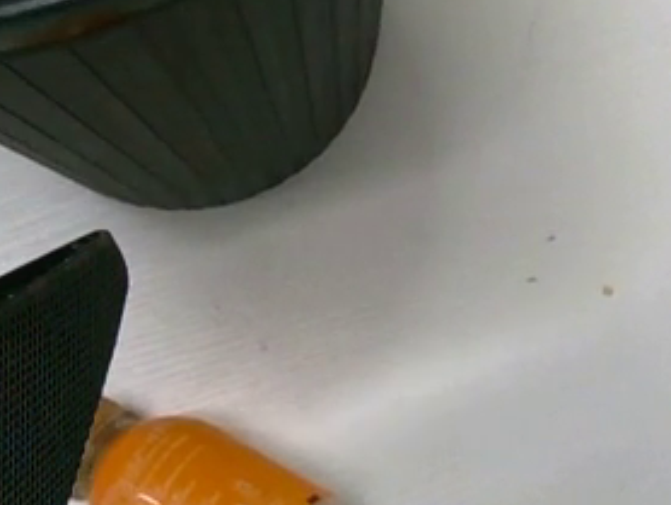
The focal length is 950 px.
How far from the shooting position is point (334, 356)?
1.451 ft

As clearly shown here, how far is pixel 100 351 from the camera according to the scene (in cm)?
15.0

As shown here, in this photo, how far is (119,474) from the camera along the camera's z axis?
0.387 metres

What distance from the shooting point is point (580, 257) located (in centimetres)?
44.1

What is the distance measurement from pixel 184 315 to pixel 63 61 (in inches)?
9.48

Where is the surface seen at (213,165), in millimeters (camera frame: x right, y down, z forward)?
(-46, -34, 367)

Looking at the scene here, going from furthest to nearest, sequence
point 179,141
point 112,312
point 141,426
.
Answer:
point 141,426, point 179,141, point 112,312

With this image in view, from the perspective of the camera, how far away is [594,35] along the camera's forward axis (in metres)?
0.461

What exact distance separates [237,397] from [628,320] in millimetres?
183

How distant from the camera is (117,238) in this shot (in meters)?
0.461

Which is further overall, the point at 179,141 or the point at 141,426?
the point at 141,426

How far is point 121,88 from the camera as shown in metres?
0.251

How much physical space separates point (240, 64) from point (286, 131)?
102mm

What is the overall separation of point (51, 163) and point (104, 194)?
3.59 inches

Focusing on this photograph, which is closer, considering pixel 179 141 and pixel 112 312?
pixel 112 312

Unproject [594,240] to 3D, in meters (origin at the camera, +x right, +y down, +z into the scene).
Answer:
(0.123, -0.006, 0.442)

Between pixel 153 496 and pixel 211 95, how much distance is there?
170 mm

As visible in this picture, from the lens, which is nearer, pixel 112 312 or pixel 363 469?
pixel 112 312

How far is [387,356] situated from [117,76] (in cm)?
23.4

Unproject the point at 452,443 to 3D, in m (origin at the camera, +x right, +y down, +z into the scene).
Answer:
(0.053, 0.085, 0.431)

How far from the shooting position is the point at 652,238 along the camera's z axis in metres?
0.440

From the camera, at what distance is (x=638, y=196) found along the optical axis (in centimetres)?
44.4

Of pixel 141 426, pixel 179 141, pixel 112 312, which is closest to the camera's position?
pixel 112 312
